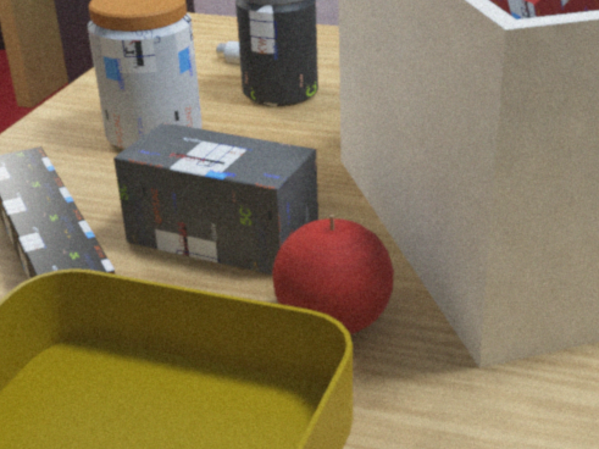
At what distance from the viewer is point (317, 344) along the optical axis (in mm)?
554

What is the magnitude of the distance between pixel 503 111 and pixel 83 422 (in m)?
0.297

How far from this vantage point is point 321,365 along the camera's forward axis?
22.08 inches

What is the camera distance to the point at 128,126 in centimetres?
84.0

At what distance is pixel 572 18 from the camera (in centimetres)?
48.0

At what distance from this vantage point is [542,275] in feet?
1.826

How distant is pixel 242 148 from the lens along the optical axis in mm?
695

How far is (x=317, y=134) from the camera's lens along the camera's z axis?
0.880m

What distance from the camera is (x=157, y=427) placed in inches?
21.47

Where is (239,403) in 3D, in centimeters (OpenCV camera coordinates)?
(-3.5, 10.6, 56.0)

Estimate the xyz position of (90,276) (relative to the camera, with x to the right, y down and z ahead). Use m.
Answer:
(-0.129, 0.032, 0.593)

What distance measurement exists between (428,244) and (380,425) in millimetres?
147

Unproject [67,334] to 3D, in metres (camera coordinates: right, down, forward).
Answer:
(-0.149, 0.071, 0.617)

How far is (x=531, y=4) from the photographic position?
21.74 inches
